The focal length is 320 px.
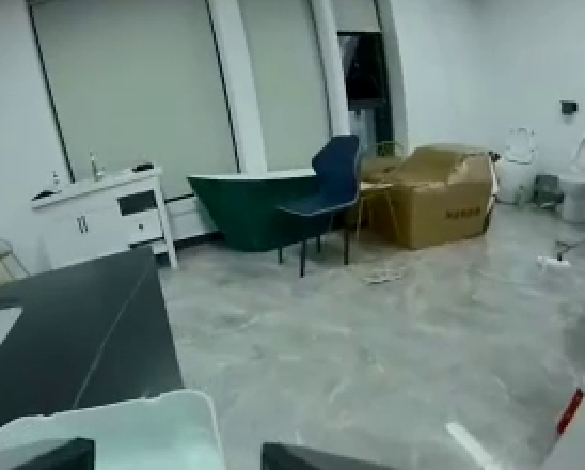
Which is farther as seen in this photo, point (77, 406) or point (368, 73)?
point (368, 73)

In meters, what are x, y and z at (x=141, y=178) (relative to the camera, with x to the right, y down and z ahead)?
(-1.050, -0.439, 2.151)

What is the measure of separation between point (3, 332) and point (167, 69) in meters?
2.90

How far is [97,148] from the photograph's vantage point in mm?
2424

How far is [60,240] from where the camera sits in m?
1.94

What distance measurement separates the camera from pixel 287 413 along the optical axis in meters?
1.05

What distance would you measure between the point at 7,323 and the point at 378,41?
13.722 feet

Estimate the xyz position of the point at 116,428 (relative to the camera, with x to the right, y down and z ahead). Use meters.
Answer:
(-0.084, 0.099, 0.127)

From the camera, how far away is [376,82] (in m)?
3.67

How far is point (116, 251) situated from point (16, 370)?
2243 mm

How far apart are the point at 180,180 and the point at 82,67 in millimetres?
1334

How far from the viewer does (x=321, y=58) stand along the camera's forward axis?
3.18 meters

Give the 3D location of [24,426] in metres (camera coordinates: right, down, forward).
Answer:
(-0.134, 0.100, 0.109)

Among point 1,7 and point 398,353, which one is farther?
point 1,7

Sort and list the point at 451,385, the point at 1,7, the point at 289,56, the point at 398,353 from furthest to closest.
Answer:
the point at 289,56, the point at 1,7, the point at 398,353, the point at 451,385

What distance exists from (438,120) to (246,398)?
147.46 inches

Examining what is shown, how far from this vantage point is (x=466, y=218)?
2.49 meters

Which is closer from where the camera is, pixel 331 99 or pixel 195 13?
pixel 195 13

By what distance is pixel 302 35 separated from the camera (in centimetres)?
304.9

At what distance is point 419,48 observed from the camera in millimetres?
3503

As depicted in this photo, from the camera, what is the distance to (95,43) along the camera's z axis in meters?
2.25

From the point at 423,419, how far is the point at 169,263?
205.8 centimetres

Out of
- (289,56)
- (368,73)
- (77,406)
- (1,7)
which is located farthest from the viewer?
(368,73)
